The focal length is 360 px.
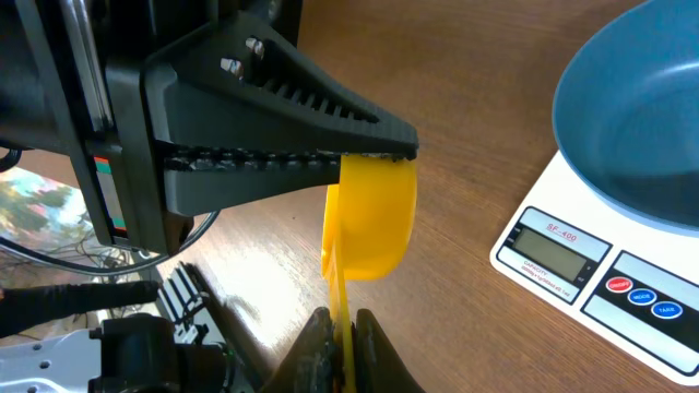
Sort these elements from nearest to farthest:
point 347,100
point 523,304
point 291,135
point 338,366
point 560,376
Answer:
point 338,366 → point 291,135 → point 347,100 → point 560,376 → point 523,304

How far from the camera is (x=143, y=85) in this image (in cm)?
8.6

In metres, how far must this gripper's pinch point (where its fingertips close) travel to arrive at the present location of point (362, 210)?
0.036

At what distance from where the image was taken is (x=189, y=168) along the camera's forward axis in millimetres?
103

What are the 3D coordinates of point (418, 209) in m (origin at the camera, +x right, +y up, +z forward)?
(0.080, -0.015, 0.391)

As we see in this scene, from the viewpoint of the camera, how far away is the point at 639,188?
0.259 meters

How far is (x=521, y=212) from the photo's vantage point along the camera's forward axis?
12.36 inches

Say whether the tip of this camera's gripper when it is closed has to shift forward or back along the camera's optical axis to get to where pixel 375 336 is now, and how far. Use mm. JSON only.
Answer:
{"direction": "back", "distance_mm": 20}

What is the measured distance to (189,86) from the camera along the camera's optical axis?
8.6cm

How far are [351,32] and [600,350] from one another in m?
0.525

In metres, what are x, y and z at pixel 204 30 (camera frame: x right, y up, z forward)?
(-0.042, 0.050, 0.106)

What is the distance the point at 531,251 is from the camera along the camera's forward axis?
0.300m

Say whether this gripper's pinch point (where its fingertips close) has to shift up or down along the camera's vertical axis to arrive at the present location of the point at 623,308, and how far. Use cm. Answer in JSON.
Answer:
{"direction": "down", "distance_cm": 4.7}

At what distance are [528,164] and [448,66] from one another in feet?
0.562

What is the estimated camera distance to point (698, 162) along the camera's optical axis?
24.8 centimetres

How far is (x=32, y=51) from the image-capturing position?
8.5 cm

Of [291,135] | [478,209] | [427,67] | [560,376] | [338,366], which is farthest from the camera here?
[427,67]

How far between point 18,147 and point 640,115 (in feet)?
1.239

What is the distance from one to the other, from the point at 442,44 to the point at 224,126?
43.7cm

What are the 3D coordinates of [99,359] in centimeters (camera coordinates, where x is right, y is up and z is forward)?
(-21.1, -14.0, 30.0)

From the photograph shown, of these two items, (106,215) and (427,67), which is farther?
(427,67)

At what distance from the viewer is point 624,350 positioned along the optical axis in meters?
0.258

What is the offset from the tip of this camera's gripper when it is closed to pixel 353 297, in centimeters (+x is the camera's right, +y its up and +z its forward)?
(0.8, -7.8, 29.8)

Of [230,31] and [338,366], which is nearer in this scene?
[338,366]

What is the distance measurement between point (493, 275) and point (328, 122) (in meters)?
0.276

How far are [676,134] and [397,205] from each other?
0.273 m
